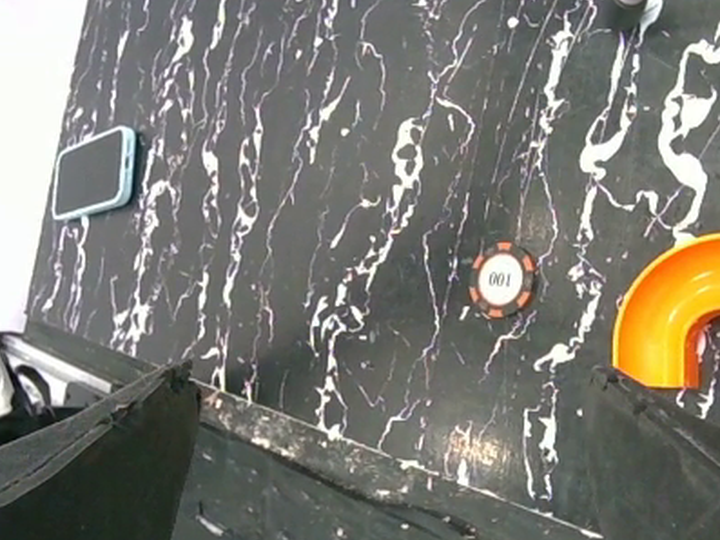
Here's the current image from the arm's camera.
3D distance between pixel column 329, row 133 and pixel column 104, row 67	0.388 m
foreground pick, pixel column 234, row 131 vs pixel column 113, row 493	Pixel column 113, row 493
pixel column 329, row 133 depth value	0.495 m
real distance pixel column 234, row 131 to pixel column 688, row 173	0.367 m
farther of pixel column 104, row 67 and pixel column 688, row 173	Pixel column 104, row 67
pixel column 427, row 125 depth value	0.432 m
